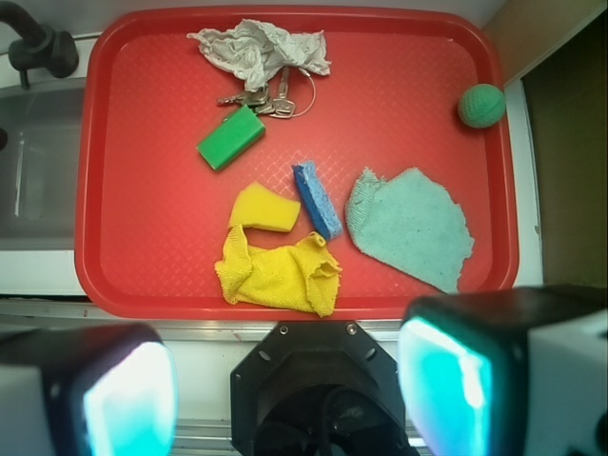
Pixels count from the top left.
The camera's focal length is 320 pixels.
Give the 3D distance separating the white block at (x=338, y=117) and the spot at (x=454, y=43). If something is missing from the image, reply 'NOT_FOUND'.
NOT_FOUND
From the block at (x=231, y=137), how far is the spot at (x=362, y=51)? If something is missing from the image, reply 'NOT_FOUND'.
It comes to 16.4cm.
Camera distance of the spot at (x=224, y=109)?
Depth: 29.9cm.
